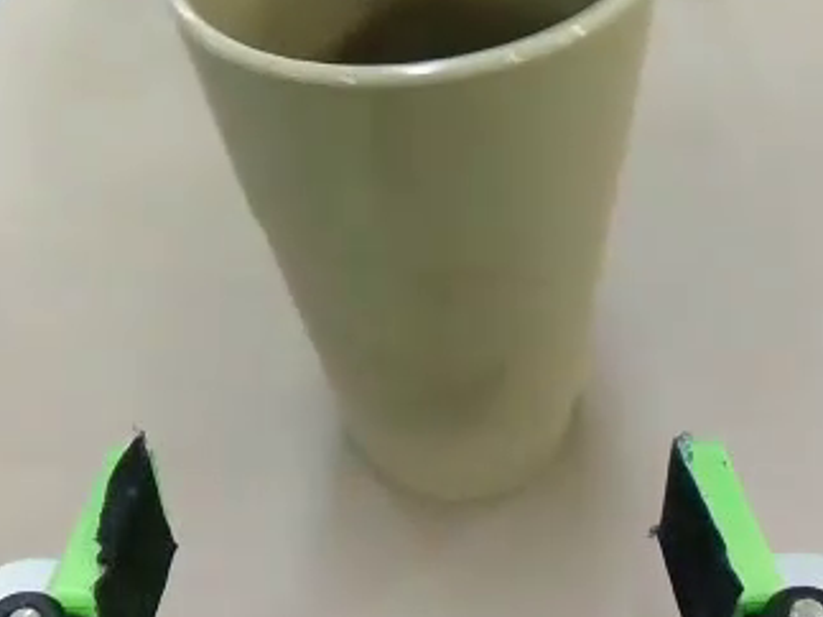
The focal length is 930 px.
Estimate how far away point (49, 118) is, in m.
0.377
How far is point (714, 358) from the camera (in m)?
0.269
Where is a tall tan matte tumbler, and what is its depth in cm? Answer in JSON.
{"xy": [414, 6], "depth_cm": 20.7}
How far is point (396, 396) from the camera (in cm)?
20.1
